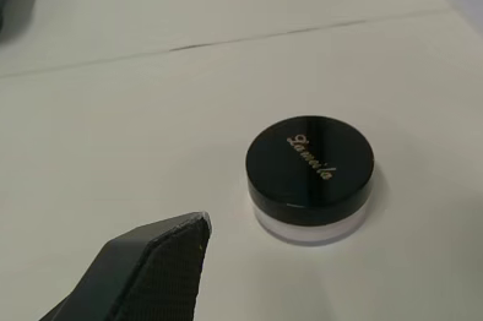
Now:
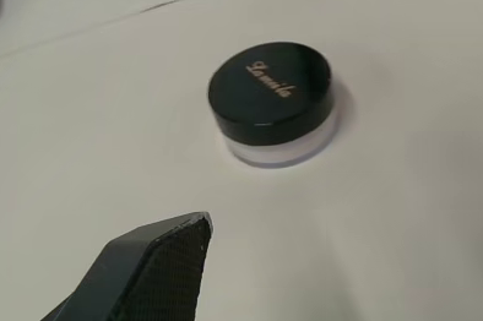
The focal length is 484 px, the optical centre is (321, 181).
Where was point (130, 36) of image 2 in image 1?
[163, 75]
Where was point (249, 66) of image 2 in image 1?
[290, 139]
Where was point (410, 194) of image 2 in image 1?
[439, 300]
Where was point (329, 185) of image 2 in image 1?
[357, 277]
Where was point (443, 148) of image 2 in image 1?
[475, 254]
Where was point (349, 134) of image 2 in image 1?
[381, 222]
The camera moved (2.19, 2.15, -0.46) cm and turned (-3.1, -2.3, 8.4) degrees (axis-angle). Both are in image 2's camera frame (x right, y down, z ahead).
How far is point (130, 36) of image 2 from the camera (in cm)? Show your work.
Same point in image 1: (163, 75)
Lens distortion: small
With the camera's turn undone = (163, 75) rotated by (3.1, 2.3, -8.4) degrees = (167, 72)
Disparity in x = 167 - 130 = 37 px
Pixels from centre = 167 - 321 = -154 px
Depth = (focal length * move right - pixels from centre * move ahead) / disparity = (484 * 2.19 - (-154) * (-0.46)) / 37 = (1059.96 - 70.84) / 37 = 989.12 / 37 = 26.7 cm
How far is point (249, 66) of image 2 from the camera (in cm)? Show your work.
Same point in image 1: (290, 139)
Lens distortion: small
With the camera's turn undone = (290, 139) rotated by (3.1, 2.3, -8.4) degrees = (302, 116)
Disparity in x = 302 - 249 = 53 px
Pixels from centre = 302 - 321 = -19 px
Depth = (focal length * move right - pixels from centre * move ahead) / disparity = (484 * 2.19 - (-19) * (-0.46)) / 53 = (1059.96 - 8.74) / 53 = 1051.22 / 53 = 19.8 cm
